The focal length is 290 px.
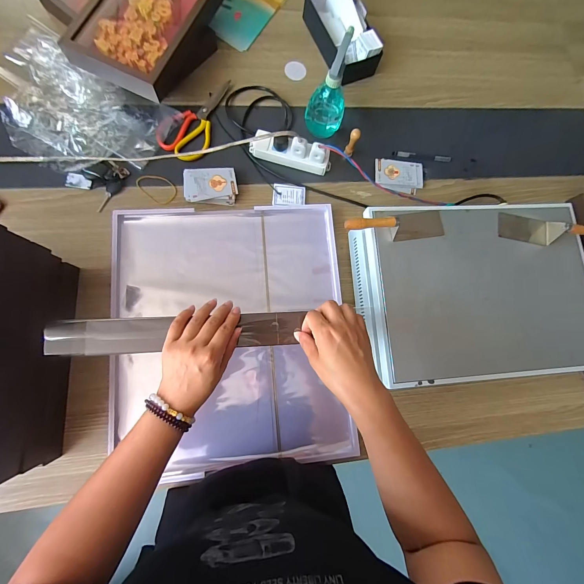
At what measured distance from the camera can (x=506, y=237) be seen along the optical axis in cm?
53.2

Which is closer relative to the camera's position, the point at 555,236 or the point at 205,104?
the point at 555,236

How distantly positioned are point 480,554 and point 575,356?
40.0 cm

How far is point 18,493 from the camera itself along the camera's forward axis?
502 mm

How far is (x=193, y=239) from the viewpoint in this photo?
2.008ft

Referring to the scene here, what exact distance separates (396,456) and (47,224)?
0.744 meters

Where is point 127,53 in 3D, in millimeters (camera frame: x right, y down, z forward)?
(-334, -485, 583)

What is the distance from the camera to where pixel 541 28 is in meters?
0.801

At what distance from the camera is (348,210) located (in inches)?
25.61

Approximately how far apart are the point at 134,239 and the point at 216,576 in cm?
55.7

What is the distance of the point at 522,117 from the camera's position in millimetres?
743

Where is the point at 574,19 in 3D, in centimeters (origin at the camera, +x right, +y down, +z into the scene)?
(78.7, -75.8, 79.7)

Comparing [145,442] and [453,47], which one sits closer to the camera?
[145,442]

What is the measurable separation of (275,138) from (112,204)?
1.219ft

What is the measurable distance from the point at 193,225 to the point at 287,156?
0.256 m

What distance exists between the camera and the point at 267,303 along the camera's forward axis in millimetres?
598

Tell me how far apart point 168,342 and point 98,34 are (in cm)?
66.8

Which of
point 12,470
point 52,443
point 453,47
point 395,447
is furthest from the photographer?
point 453,47

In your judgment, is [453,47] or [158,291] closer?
[158,291]

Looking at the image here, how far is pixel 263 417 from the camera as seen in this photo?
555 mm

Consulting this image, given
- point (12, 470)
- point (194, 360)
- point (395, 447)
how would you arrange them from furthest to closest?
point (12, 470)
point (194, 360)
point (395, 447)

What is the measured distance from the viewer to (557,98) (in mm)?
740

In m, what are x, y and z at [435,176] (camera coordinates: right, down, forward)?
(0.346, -0.280, 0.693)
